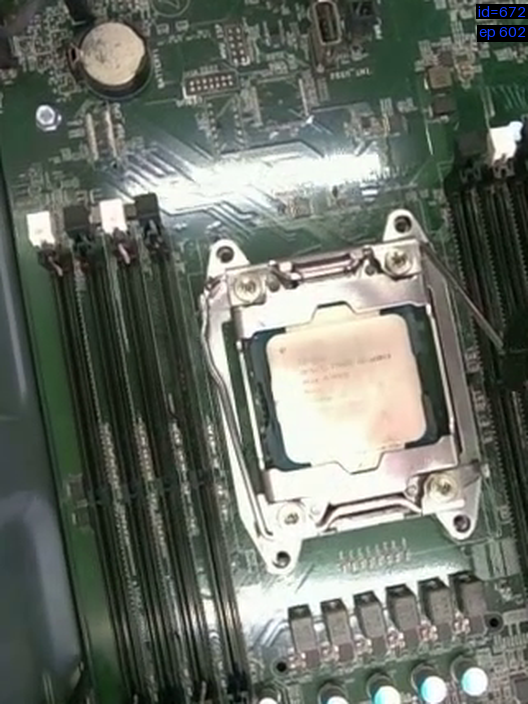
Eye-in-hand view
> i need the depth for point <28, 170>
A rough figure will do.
Maybe 21 cm.
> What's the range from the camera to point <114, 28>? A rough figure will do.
Roughly 21 cm from the viewpoint.
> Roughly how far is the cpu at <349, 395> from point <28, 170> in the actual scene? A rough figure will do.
Estimated: 12 cm.
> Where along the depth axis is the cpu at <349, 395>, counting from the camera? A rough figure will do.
That's 19 cm.
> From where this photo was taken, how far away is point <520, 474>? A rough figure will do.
Point <520, 474> sits about 20 cm away.
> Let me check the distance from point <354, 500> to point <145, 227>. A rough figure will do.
It's about 10 cm.
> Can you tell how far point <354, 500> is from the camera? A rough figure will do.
19 cm, roughly.
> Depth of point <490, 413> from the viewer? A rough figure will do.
Depth: 20 cm.
